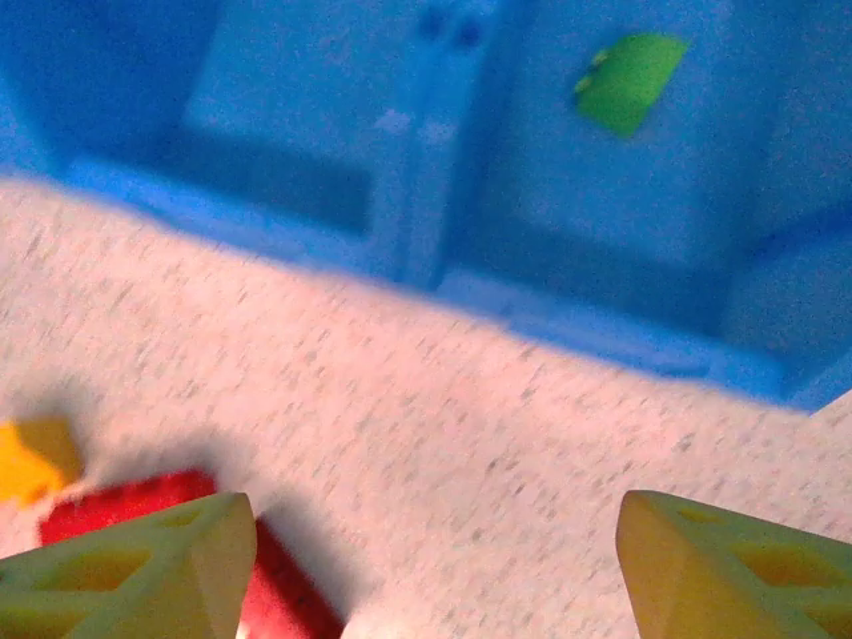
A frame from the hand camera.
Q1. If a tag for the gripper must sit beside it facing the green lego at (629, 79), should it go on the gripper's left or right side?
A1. right

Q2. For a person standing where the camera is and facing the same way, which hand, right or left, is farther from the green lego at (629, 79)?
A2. left

